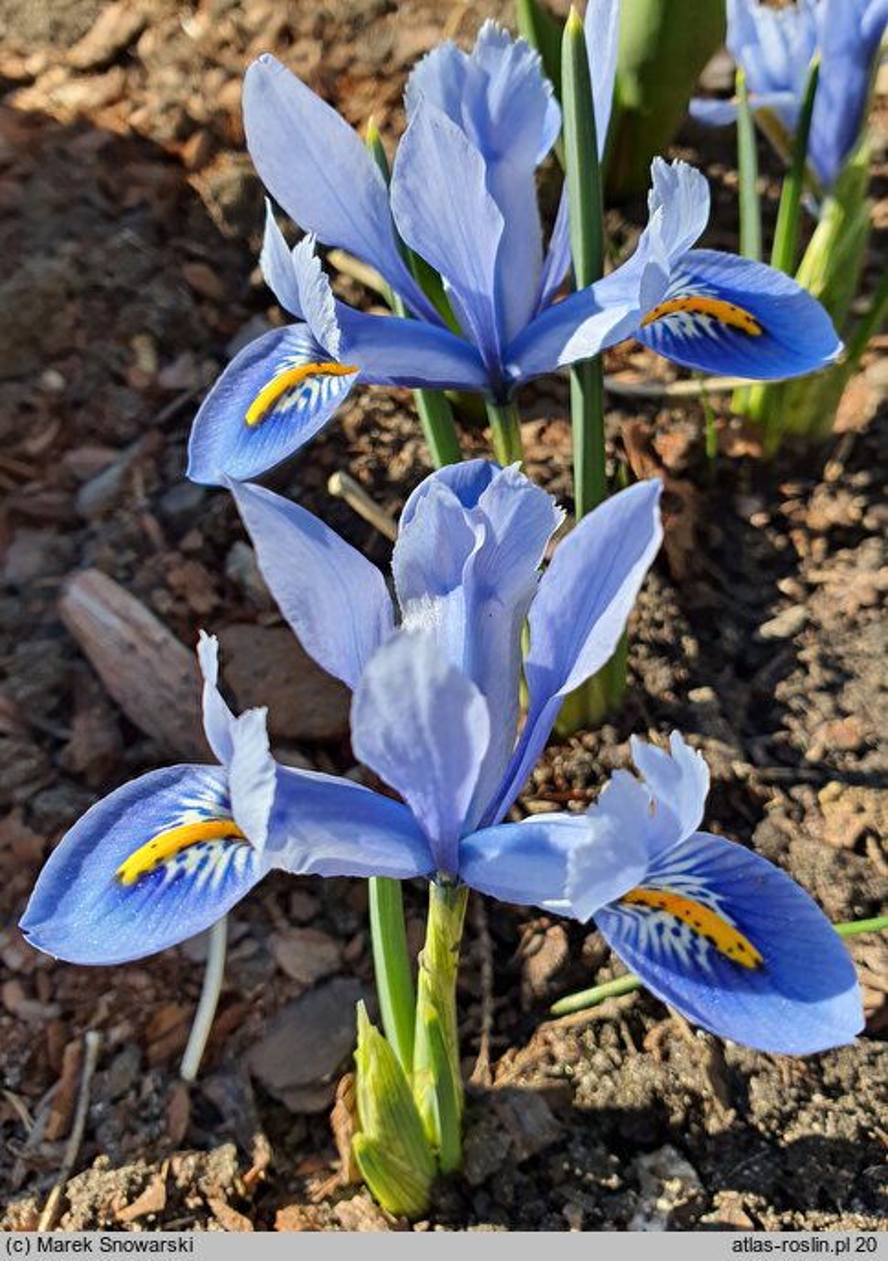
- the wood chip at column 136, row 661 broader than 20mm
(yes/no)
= No.
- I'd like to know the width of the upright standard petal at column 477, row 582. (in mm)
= 12
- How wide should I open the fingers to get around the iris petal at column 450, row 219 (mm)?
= 9
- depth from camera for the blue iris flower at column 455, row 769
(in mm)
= 155
